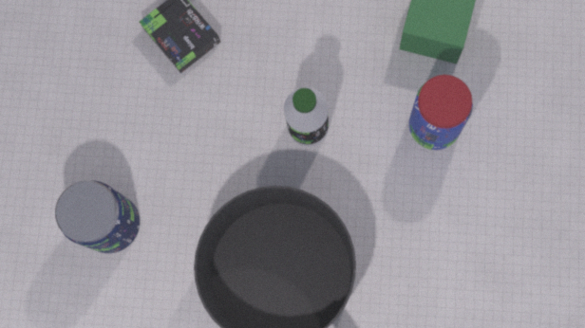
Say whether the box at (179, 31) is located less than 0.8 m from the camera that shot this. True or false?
false
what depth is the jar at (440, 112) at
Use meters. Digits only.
1.12
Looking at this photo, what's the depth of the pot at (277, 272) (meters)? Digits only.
1.23
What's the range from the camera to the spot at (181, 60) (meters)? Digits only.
1.26
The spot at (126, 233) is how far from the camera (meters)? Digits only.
1.19
